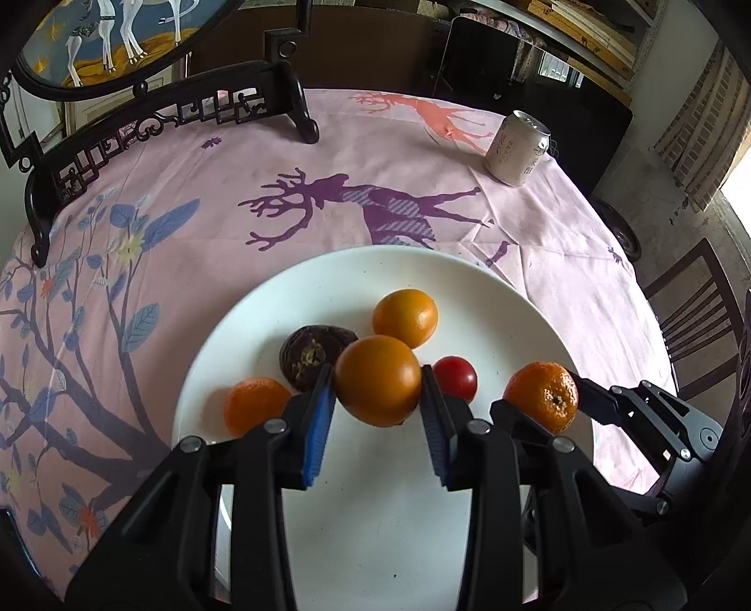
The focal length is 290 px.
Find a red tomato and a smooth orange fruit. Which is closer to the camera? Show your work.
Red tomato: at (455, 374), depth ≈ 15.2 cm
Smooth orange fruit: at (376, 372), depth ≈ 10.3 cm
Comparison: 10.3 < 15.2
Closer: smooth orange fruit
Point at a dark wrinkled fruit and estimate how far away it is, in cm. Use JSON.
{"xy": [311, 347], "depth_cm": 15.0}
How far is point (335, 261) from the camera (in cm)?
17.3
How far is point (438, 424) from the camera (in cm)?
8.3
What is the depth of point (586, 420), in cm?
14.9
